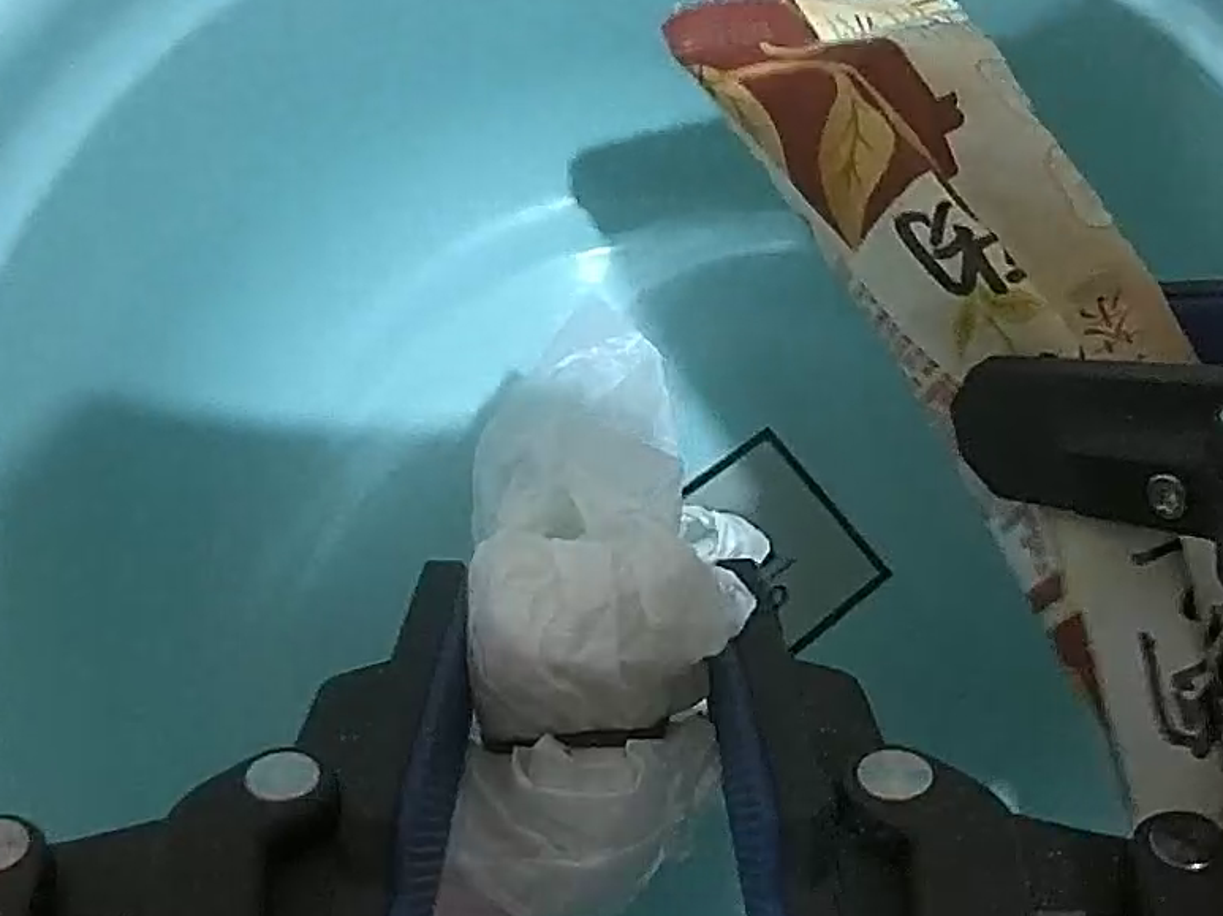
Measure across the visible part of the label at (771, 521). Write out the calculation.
Real size ≈ 3.9 cm
Opposite edges: (720, 458), (848, 615)
Size in pixels = √((848 - 720)² + (615 - 458)²) = 203 px
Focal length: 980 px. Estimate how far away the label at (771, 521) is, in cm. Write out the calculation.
Distance from the camera = focal length · real size / size in pixels = 980 · 3.9 / 203 = 18.8 cm
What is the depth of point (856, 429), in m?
0.190
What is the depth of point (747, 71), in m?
0.140
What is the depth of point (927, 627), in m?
0.173
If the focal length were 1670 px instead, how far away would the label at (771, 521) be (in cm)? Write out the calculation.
Distance from the camera = focal length · real size / size in pixels = 1670 · 3.9 / 203 = 32.1 cm
